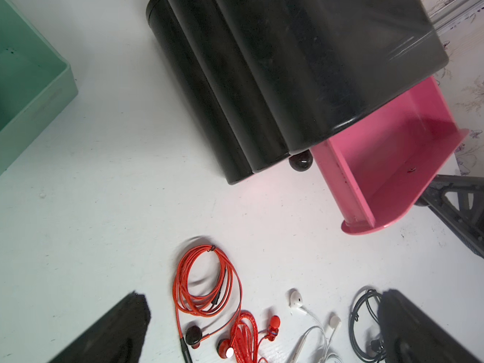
Under 100 millimeters from my fingertips to the pink plastic drawer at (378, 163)? Answer: no
